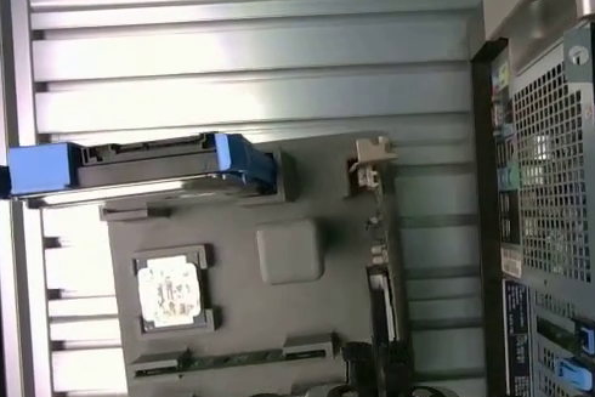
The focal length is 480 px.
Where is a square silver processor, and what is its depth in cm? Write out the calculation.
Pixel: (168, 281)
Endpoints: (165, 257), (173, 326)
Size in the image = sqrt((173 - 165)^2 + (326 - 257)^2) = 69 px
Actual size: about 5.0 cm
Distance = focal length * actual size / size in the image = 480 * 5.0 / 69 = 34.8 cm
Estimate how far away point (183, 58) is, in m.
0.364
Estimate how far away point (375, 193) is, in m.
0.286
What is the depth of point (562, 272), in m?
0.254
